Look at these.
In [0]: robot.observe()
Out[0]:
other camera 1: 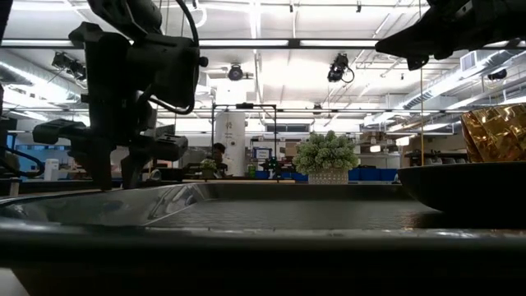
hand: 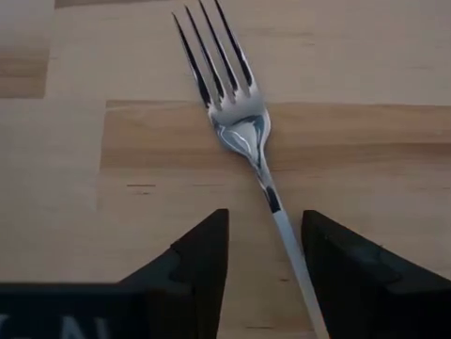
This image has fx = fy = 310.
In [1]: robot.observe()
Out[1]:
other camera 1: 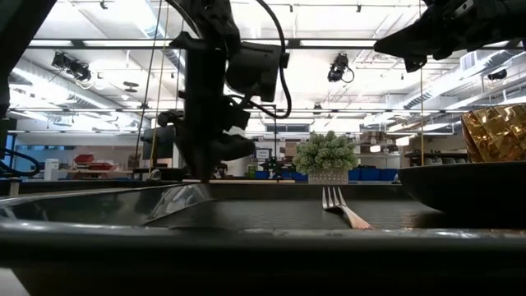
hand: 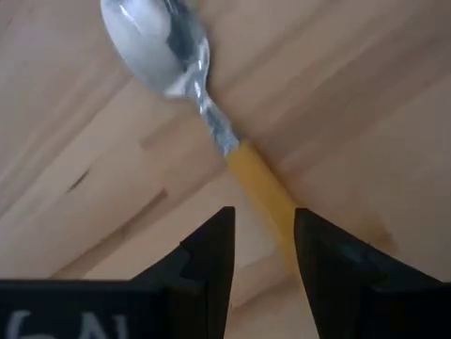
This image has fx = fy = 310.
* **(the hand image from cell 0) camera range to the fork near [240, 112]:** 11.7 centimetres
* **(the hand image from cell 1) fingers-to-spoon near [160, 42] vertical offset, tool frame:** 6.3 centimetres up
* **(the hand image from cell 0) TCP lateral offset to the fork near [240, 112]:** 1.1 centimetres left
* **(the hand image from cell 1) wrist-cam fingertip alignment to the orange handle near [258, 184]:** 0.3 centimetres left, 0.9 centimetres up
